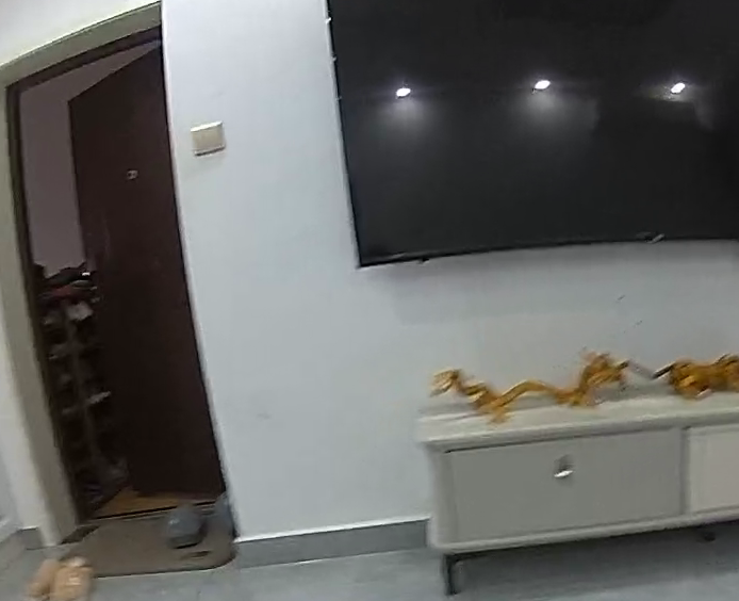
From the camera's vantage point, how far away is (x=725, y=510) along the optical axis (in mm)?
1415

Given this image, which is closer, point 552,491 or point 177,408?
point 552,491

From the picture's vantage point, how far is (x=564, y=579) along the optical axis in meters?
1.468

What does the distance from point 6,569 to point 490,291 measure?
2062 millimetres

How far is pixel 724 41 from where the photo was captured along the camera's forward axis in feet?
5.140

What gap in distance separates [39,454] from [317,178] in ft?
5.323

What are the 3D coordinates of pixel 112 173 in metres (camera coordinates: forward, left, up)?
(2.731, 1.124, 0.625)

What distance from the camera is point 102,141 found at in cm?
274.1

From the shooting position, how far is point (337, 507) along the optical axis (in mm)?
1811

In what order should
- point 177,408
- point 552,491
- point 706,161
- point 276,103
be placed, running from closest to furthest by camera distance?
point 552,491, point 706,161, point 276,103, point 177,408

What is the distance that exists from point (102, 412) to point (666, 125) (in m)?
2.761

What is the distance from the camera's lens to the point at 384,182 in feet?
5.477

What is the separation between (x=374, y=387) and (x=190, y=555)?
34.99 inches

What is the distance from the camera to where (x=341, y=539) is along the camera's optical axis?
71.04 inches

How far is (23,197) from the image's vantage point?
2567mm

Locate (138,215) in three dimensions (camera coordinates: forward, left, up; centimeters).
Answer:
(268.5, 97.4, 40.9)

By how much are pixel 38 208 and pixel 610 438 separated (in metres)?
2.764

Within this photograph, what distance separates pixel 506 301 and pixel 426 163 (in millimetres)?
421

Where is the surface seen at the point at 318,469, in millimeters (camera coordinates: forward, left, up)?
(1809, 146, -473)

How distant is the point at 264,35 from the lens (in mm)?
1763

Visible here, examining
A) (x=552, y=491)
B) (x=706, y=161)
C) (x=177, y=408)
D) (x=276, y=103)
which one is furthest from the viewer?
(x=177, y=408)

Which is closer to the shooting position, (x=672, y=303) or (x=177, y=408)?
(x=672, y=303)

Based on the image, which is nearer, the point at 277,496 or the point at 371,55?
the point at 371,55
